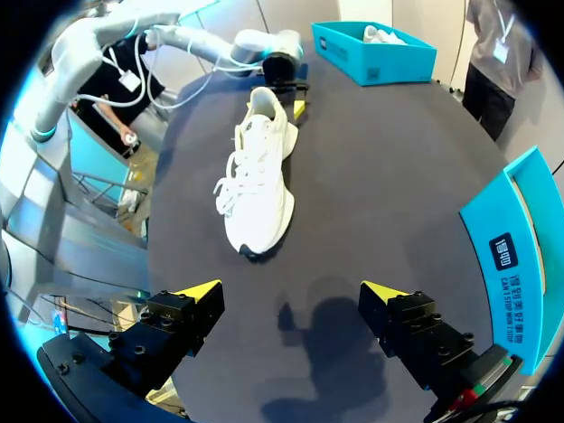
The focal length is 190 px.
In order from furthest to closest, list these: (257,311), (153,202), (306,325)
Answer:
(153,202) → (257,311) → (306,325)

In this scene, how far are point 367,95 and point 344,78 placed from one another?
0.376 ft

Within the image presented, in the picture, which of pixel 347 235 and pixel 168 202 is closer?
pixel 347 235

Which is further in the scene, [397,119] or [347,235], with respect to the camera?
[397,119]

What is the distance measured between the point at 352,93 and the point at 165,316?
55.2 cm

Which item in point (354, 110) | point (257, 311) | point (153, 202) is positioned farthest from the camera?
point (153, 202)

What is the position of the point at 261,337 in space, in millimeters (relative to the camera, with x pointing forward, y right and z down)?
(245, -34, 193)

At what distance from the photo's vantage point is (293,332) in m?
0.24

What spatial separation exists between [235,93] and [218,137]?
220mm

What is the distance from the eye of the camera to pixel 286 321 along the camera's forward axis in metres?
0.25

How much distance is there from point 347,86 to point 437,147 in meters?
0.29

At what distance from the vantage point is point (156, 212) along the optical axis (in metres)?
0.40

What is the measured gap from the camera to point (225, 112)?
0.49 metres

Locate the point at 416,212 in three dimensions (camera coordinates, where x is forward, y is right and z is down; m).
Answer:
(0.260, 0.223, 0.001)

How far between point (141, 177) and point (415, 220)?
2.52 metres

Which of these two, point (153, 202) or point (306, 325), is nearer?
point (306, 325)

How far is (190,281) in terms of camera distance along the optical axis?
0.31 meters

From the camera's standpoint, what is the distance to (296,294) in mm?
262

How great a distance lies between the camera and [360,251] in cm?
26.3

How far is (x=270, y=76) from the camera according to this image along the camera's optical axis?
36.3 cm

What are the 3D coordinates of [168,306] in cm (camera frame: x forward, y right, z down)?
(6.6, -5.1, 4.2)

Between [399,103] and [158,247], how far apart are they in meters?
0.68

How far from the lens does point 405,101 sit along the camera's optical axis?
36.3 cm
